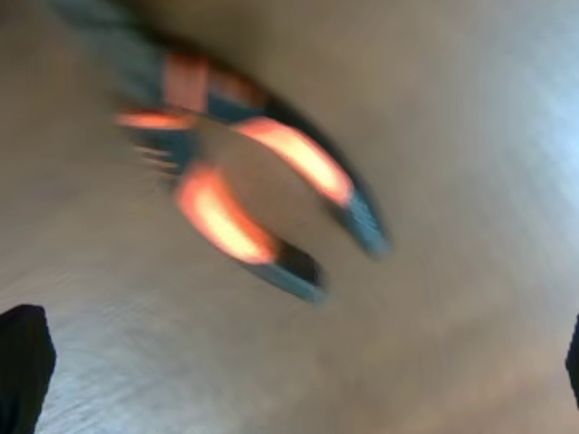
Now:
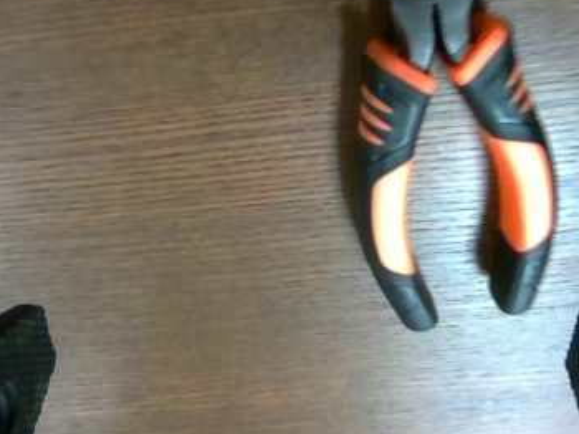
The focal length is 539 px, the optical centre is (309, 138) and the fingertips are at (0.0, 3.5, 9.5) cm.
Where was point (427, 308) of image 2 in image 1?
[310, 281]
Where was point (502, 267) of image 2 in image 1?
[347, 224]
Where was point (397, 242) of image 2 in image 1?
[239, 239]
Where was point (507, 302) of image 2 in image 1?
[371, 252]
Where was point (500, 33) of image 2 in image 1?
[201, 58]
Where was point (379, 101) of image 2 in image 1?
[155, 150]
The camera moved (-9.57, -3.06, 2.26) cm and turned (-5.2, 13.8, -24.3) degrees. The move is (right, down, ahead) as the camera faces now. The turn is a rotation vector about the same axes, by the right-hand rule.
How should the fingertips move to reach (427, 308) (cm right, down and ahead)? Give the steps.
Match in image 1: (310, 281)
Lens distortion: small
With the camera's turn undone = (310, 281) rotated by (5.2, -13.8, 24.3) degrees = (132, 196)
Parallax in x = 132 - 427 = -295 px
Pixels from centre = 132 - 309 = -177 px
Depth = (focal length · move right - pixels from centre · move ahead) / parallax = (539 · (-9.57) - (-177) · 2.26) / (-295) = (-5158.23 - (-400.02)) / (-295) = -4758.21 / (-295) = 16.1 cm
Right of the camera = (x - centre x) · depth / focal length = (427 - 309) · 16.1 / 539 = 3.5 cm
Down from the camera = (y - centre y) · depth / focal length = (308 - 138) · 16.1 / 539 = 5.1 cm
From the fingertips = (right, down, depth) - fingertips = (3.5, 5.1, 16.1) - (0.0, 3.5, 9.5) = (3.5, 1.6, 6.6) cm
Between the fingers? no
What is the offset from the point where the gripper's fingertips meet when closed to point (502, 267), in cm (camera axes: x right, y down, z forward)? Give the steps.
Match in image 1: (347, 224)
Lens distortion: small
With the camera's turn undone = (347, 224) rotated by (5.2, -13.8, 24.3) degrees = (191, 157)
Parallax in x = 191 - 502 = -311 px
Pixels from centre = 191 - 309 = -118 px
Depth = (focal length · move right - pixels from centre · move ahead) / parallax = (539 · (-9.57) - (-118) · 2.26) / (-311) = (-5158.23 - (-266.68)) / (-311) = -4891.55 / (-311) = 15.7 cm
Right of the camera = (x - centre x) · depth / focal length = (502 - 309) · 15.7 / 539 = 5.6 cm
Down from the camera = (y - centre y) · depth / focal length = (267 - 138) · 15.7 / 539 = 3.8 cm
From the fingertips = (right, down, depth) - fingertips = (5.6, 3.8, 15.7) - (0.0, 3.5, 9.5) = (5.6, 0.3, 6.2) cm
Between the fingers? no
